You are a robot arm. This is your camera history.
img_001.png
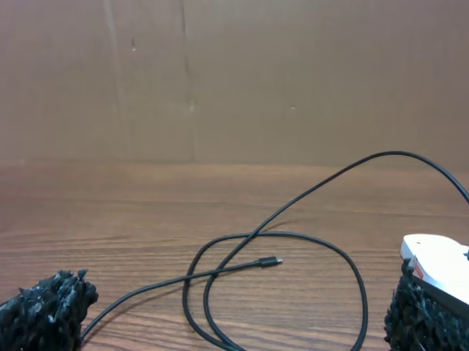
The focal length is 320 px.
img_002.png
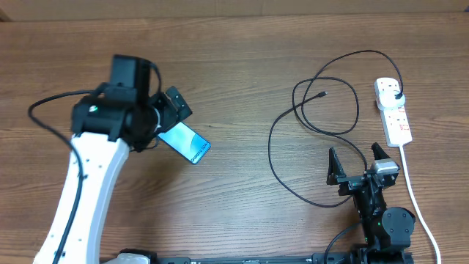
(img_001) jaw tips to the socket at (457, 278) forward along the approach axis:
14 centimeters.
